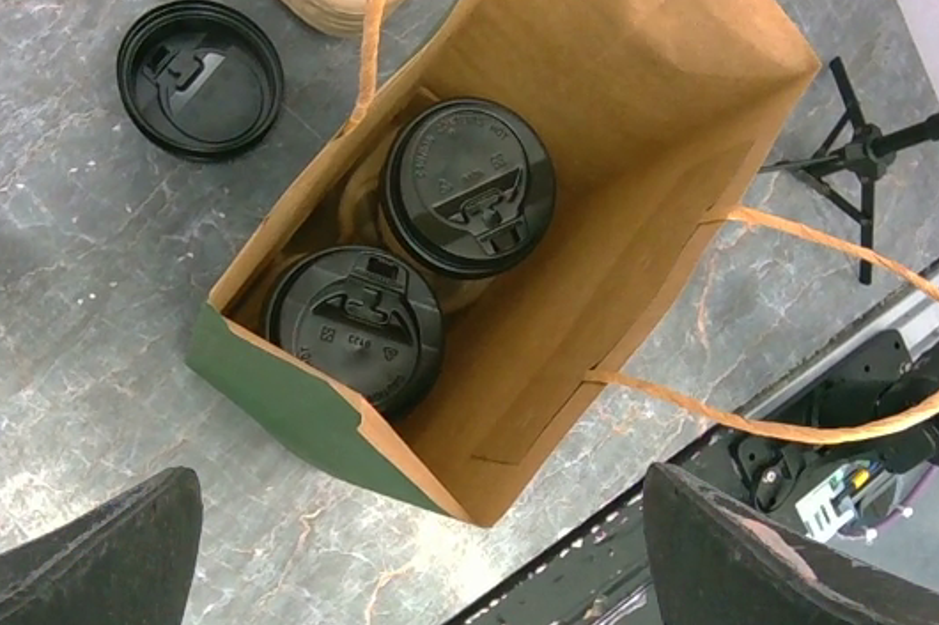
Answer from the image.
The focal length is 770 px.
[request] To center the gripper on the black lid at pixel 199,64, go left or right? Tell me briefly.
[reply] Confirmed: left.
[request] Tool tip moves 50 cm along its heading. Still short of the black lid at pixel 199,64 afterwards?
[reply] Nope
